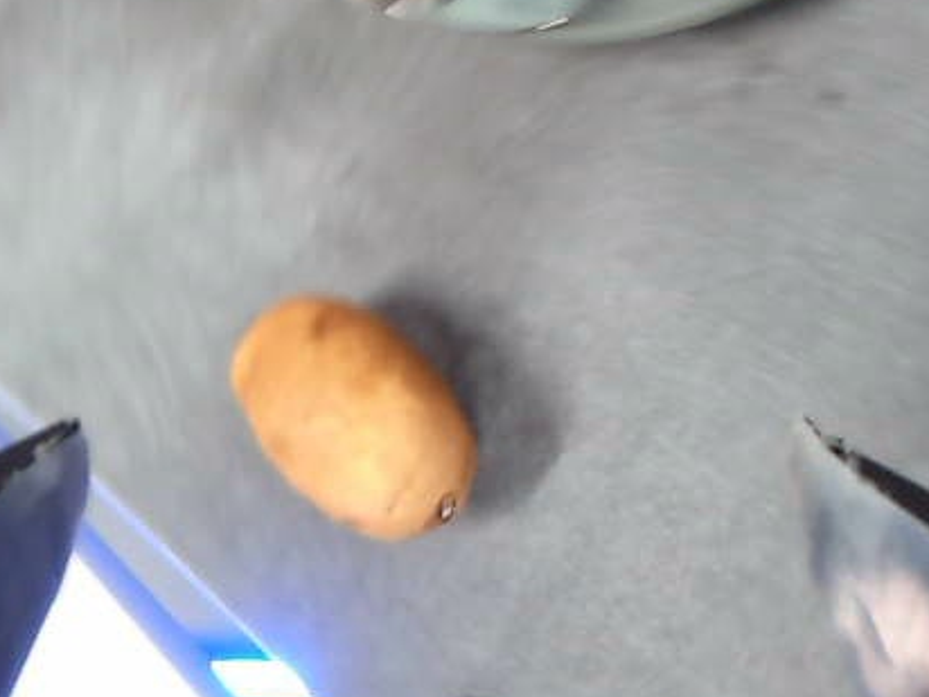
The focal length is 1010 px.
Counting only the direction the gripper points, the tan potato near (359,422) is ahead of the jaw tips by 15 centimeters.
To line up with the tan potato near (359,422), the gripper must shift left.
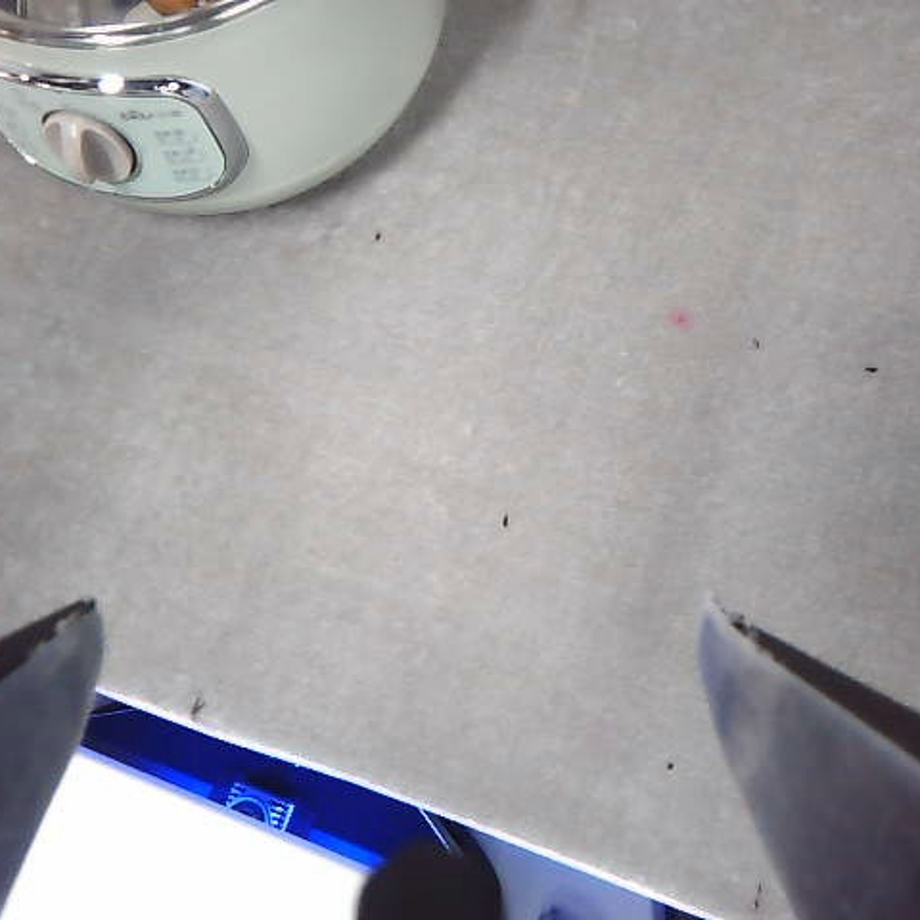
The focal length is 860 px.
Counting only the direction the gripper points, the knob near (89,148) is ahead of the jaw tips by 28 centimeters.
To line up with the knob near (89,148), the gripper must shift left.
